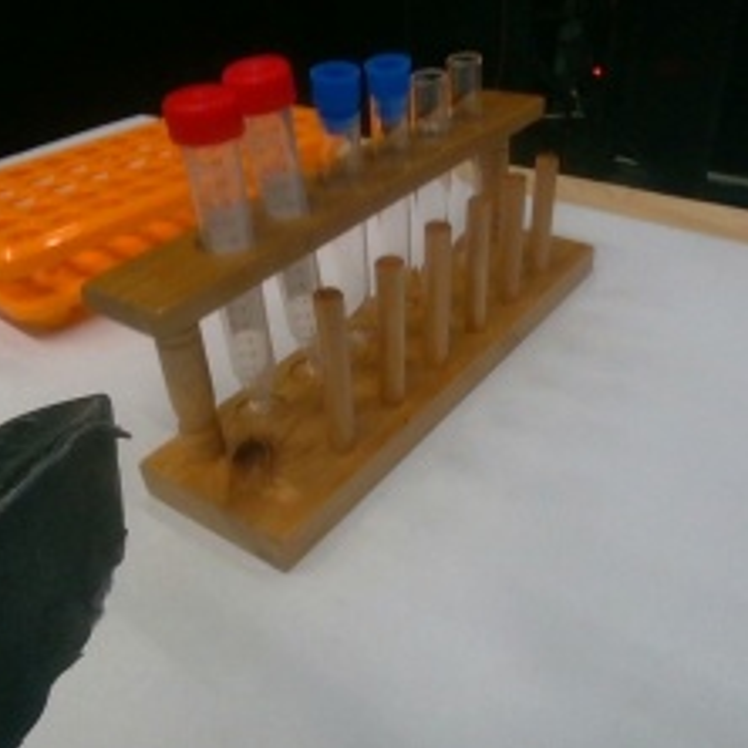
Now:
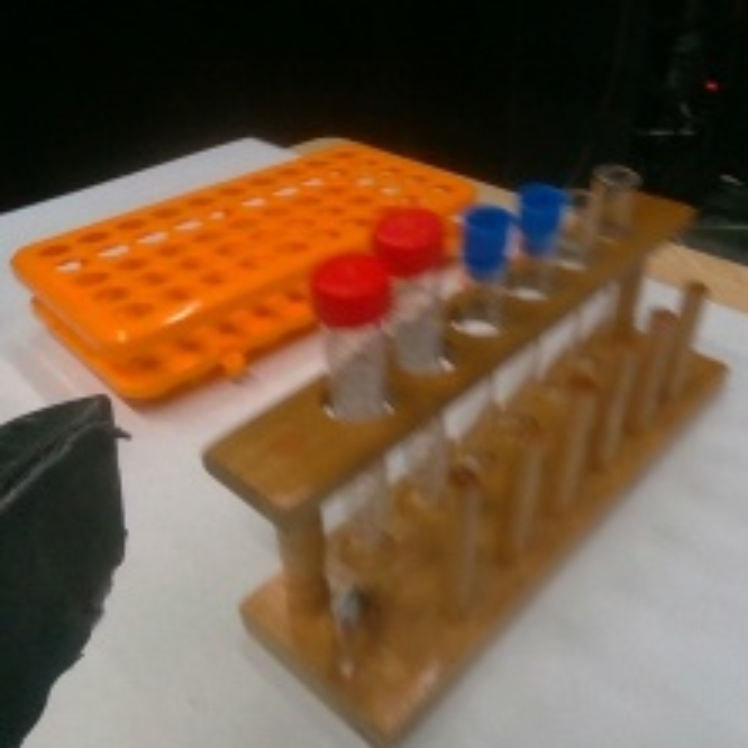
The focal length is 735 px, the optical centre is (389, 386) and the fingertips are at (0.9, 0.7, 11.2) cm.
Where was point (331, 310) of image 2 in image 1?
[183, 129]
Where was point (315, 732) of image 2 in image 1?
[218, 562]
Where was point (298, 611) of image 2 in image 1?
[194, 458]
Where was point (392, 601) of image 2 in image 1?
[284, 443]
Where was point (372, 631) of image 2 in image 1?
[266, 468]
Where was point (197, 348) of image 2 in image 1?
[88, 274]
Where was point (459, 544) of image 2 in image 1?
[337, 377]
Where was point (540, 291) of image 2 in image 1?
[398, 154]
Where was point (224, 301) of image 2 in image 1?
[107, 224]
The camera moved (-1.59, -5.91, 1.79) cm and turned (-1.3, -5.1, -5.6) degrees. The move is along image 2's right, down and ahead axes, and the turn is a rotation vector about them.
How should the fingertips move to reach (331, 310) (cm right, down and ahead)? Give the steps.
Same point in image 1: (183, 129)
Lens distortion: small
Without the rotation = (183, 129) rotated by (1.3, 5.1, 5.6) degrees = (277, 100)
Parallax in y = 100 - 310 = -210 px
Pixels from centre = 100 - 386 = -286 px
Depth = (focal length * move down - pixels from centre * move ahead) / parallax = (735 * (-5.91) - (-286) * 1.79) / (-210) = (-4343.85 - (-511.94)) / (-210) = -3831.91 / (-210) = 18.2 cm
Right of the camera = (x - centre x) * depth / focal length = (331 - 389) * 18.2 / 735 = -1.4 cm
Down from the camera = (y - centre y) * depth / focal length = (310 - 386) * 18.2 / 735 = -1.9 cm
From the fingertips = (right, down, depth) - fingertips = (-1.4, -1.9, 18.2) - (0.9, 0.7, 11.2) = (-2.3, -2.6, 7.0) cm
Between the fingers? no
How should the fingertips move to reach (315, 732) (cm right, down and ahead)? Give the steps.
Same point in image 1: (218, 562)
Lens distortion: small
Without the rotation = (218, 562) rotated by (1.3, 5.1, 5.6) degrees = (271, 528)
Parallax in y = 528 - 732 = -204 px
Pixels from centre = 528 - 386 = 142 px
Depth = (focal length * move down - pixels from centre * move ahead) / parallax = (735 * (-5.91) - 142 * 1.79) / (-204) = (-4343.85 - 254.18) / (-204) = -4598.03 / (-204) = 22.5 cm
Right of the camera = (x - centre x) * depth / focal length = (315 - 389) * 22.5 / 735 = -2.3 cm
Down from the camera = (y - centre y) * depth / focal length = (732 - 386) * 22.5 / 735 = 10.6 cm
From the fingertips = (right, down, depth) - fingertips = (-2.3, 10.6, 22.5) - (0.9, 0.7, 11.2) = (-3.2, 9.9, 11.3) cm
Between the fingers? no
